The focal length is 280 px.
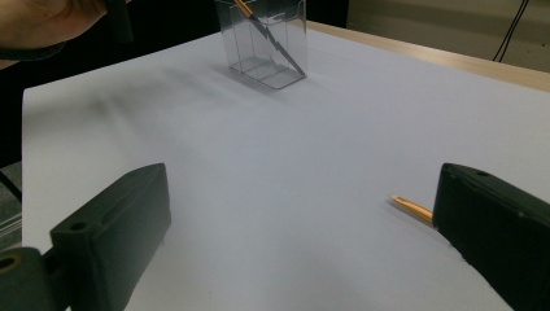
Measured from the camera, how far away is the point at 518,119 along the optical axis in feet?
0.910

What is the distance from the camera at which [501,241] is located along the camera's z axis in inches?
2.64

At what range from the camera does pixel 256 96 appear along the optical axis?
372 mm

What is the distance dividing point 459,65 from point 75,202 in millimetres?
514

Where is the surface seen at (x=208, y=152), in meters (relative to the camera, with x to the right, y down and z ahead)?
(-0.068, -0.003, 0.290)

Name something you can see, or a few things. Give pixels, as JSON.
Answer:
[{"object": "clear plastic holder", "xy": [265, 44]}]

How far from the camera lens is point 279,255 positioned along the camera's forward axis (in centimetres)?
19.2

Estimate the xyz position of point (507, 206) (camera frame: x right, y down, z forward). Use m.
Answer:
(0.053, 0.012, 0.064)

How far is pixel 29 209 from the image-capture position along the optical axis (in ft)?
0.835

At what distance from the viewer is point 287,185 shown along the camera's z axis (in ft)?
0.794

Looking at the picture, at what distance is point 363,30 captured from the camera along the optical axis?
5.222ft

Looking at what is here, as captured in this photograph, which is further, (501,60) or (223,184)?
(501,60)

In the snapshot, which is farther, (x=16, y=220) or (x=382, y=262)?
(x=16, y=220)

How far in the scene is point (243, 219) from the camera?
8.65 inches

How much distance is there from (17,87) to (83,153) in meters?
0.806

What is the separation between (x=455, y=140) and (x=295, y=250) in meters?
0.189

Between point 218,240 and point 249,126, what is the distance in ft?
0.482

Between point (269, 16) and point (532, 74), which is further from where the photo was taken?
point (532, 74)
